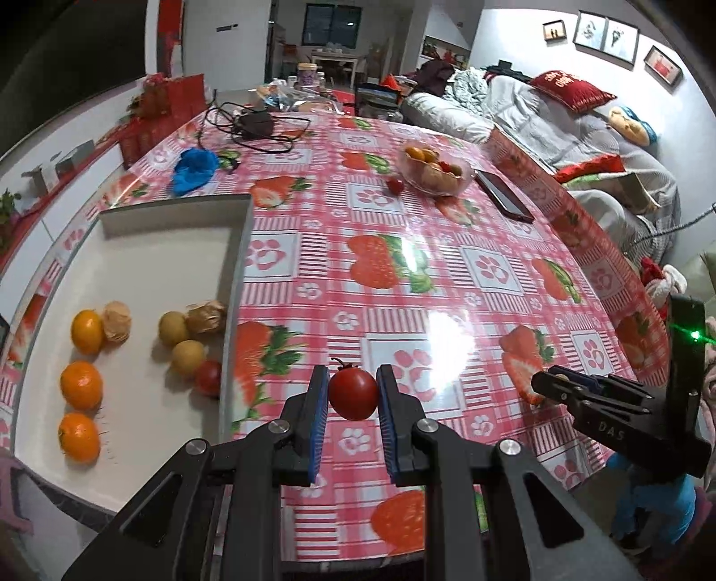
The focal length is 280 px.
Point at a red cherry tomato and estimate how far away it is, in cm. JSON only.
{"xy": [351, 388], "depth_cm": 10.6}
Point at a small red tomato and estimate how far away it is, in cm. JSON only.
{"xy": [207, 380], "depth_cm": 15.0}
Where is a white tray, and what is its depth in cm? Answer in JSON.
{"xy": [155, 257], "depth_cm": 22.6}
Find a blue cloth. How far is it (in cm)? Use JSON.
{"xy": [197, 166], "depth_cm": 32.6}
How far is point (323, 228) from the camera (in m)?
0.28
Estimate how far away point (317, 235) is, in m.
0.28
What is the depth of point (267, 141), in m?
0.44
